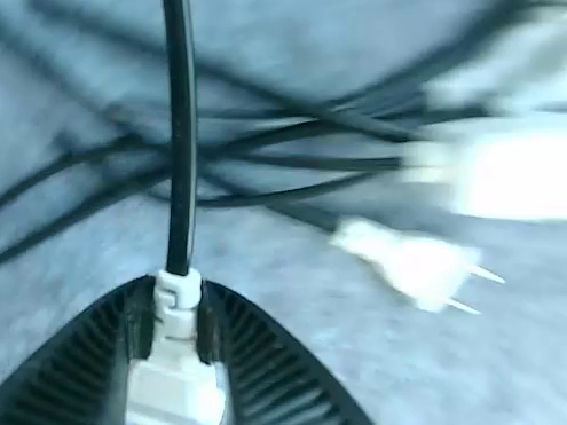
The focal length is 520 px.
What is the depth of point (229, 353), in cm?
10.3
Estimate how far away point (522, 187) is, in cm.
11.5
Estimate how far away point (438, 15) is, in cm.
14.6
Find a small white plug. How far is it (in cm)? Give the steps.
Position in the image: (425, 267)
Opposite edges: (406, 294), (426, 233)
Span in the image = √((426 - 406)² + (294 - 233)²) = 64 px
Real span ≈ 2.0 cm
Depth = focal length × real span / span in the image = 520 × 2.0 / 64 = 16.2 cm
